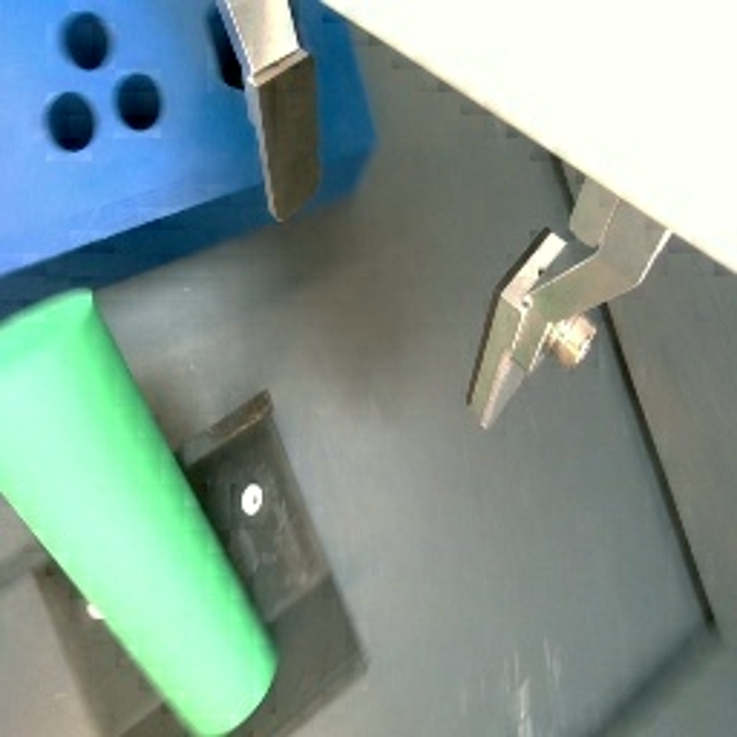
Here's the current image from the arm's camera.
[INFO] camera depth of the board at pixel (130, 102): 7.6 inches.
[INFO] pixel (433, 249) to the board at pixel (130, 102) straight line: 6.4 inches.
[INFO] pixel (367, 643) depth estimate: 9.5 inches.
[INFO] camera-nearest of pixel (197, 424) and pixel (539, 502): Pixel (197, 424).
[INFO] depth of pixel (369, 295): 9.9 inches.
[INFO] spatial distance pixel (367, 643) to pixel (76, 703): 5.5 inches.
